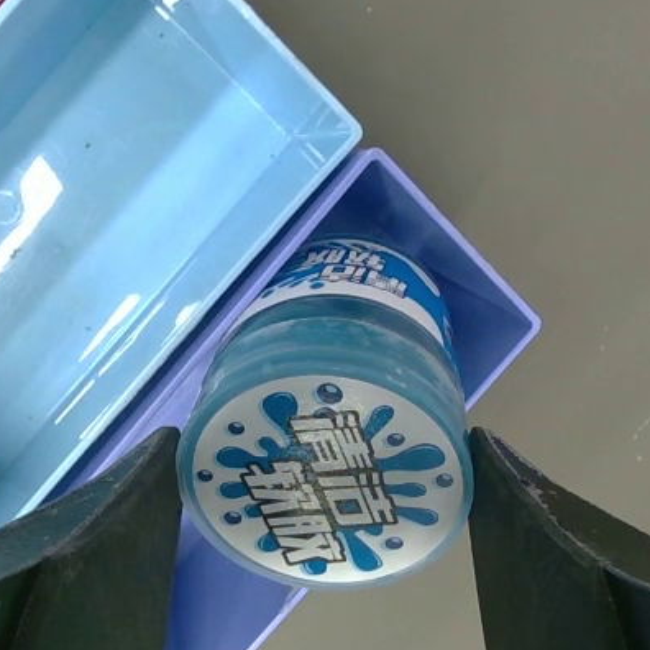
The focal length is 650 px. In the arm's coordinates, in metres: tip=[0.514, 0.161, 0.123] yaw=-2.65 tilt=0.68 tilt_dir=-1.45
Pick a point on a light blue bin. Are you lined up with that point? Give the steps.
Light blue bin: at (125, 133)
Where the gripper would land if lowered straight down: (330, 443)
Gap right in the picture: about -0.043 m
Gap up in the picture: about 0.075 m
Picture right, in the arm's axes = (cos(yaw), sin(yaw)) = (cos(-2.65), sin(-2.65)) = (-0.882, -0.472)
Picture up, in the arm's axes = (-sin(yaw), cos(yaw)) = (0.472, -0.882)
Move = gap right * picture right + gap up * picture up = -0.043 * (-0.882, -0.472) + 0.075 * (0.472, -0.882) = (0.073, -0.046) m
New position = tip + move = (0.514, 0.161) + (0.073, -0.046) = (0.587, 0.115) m
Length of the move = sqrt(0.073^2 + (-0.046)^2) = 0.086 m
Lined up (within 0.02 m)? 0.086 >= 0.02, so no
